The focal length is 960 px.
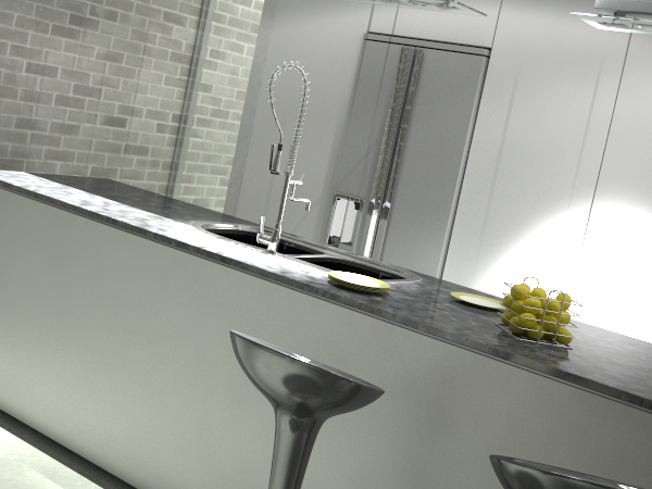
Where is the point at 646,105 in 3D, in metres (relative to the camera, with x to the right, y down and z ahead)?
(1.46, -0.64, 4.50)

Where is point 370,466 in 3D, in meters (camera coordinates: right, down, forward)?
(0.14, 0.70, 3.10)

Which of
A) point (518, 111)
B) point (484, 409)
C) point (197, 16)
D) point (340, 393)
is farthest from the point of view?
point (197, 16)

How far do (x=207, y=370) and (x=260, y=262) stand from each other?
433 millimetres

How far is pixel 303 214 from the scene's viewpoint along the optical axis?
5.57 metres

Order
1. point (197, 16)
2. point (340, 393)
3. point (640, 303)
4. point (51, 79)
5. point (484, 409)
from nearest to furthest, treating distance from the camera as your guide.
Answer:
point (340, 393)
point (484, 409)
point (640, 303)
point (51, 79)
point (197, 16)

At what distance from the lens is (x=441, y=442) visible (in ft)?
9.72

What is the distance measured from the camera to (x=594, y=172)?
4635 millimetres

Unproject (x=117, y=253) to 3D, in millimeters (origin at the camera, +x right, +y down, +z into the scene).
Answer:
(-815, 37, 3736)

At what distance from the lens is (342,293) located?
10.4 feet

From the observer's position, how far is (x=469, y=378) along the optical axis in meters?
2.91

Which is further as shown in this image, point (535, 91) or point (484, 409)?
point (535, 91)

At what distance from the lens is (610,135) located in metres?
4.59

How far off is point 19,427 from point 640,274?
2.84 metres

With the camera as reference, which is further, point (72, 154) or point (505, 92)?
point (72, 154)

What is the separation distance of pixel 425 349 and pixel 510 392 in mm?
290

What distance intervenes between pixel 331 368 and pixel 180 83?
4.41 m

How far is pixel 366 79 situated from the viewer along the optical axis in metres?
5.28

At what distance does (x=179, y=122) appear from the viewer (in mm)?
6975

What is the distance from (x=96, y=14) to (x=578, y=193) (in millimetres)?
3278

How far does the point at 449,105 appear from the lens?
5.01 m

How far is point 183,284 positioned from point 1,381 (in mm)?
1148

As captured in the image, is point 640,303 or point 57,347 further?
point 640,303
